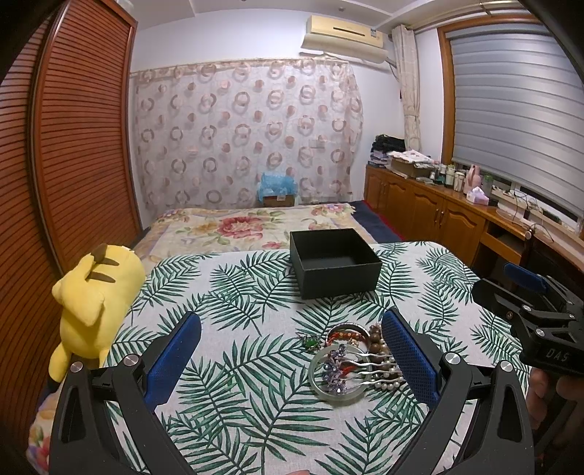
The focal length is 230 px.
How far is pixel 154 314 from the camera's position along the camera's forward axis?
0.961 ft

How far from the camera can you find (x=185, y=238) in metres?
1.104

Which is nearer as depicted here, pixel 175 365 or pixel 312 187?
pixel 175 365

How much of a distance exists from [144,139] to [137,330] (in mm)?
2168

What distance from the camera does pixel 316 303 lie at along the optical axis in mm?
329

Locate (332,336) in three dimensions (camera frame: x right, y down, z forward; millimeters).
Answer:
(52, 113, 269)

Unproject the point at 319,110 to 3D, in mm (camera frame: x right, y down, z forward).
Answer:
(269, -1342, 1877)

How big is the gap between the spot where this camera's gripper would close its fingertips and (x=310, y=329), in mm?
174

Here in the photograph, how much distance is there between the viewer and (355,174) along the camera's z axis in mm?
2257

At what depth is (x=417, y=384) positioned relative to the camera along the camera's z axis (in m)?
0.066

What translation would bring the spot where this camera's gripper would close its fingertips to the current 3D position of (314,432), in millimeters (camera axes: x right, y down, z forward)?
(22, 144, 32)

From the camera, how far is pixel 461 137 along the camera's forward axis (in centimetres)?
135.5

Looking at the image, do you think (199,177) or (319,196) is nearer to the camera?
(199,177)

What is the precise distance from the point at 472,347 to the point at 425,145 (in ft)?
7.180

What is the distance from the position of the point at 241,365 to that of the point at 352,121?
7.658 ft

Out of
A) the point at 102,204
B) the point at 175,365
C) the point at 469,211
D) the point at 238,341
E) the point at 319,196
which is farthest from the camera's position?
the point at 319,196

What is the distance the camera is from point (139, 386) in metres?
0.053

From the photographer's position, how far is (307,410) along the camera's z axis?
0.185m

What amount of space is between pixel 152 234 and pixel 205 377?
1.128 meters

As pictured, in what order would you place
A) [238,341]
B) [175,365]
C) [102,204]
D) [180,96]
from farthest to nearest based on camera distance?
[180,96], [102,204], [238,341], [175,365]

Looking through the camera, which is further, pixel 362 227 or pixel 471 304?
pixel 362 227

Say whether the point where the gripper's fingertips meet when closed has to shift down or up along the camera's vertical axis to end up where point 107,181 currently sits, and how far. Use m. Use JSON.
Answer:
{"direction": "up", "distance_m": 0.366}

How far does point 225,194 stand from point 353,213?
1.281m

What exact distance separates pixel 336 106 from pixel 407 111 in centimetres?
73.1

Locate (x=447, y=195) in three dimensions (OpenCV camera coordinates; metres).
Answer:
(1.066, -0.361, 1.233)

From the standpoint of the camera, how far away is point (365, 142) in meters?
2.104

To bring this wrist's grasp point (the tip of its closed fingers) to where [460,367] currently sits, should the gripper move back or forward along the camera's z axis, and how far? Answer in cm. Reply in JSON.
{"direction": "back", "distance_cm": 7.6}
